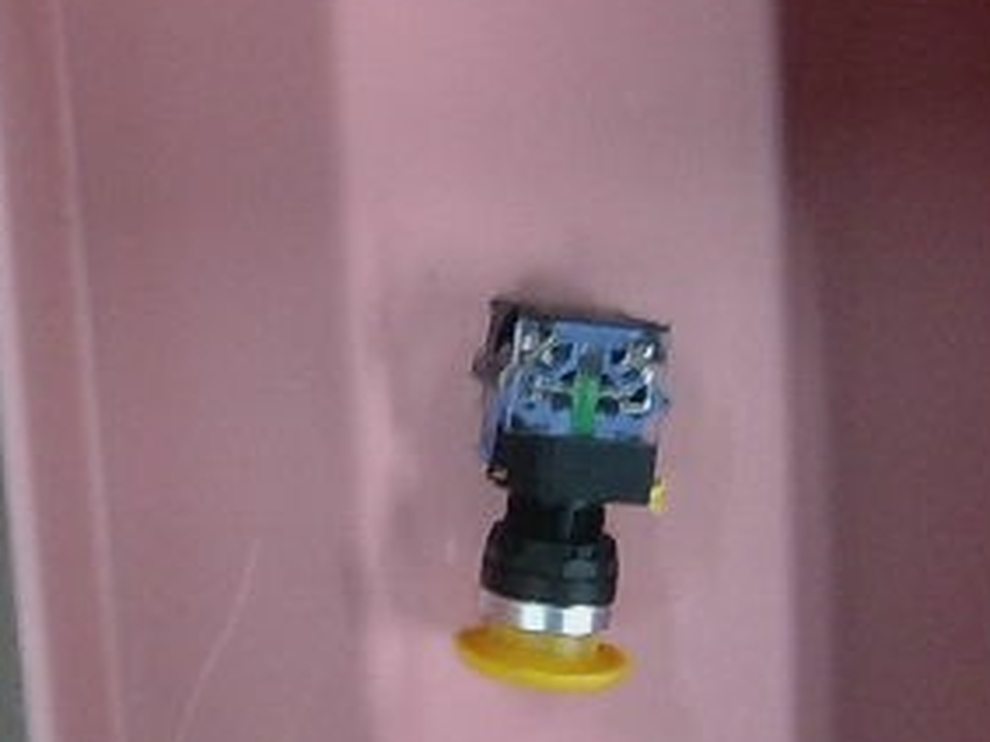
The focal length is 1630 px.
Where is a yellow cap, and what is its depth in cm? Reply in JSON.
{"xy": [515, 656], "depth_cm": 33.8}
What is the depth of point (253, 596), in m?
0.360
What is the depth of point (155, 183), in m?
0.346
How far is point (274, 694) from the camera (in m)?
0.364
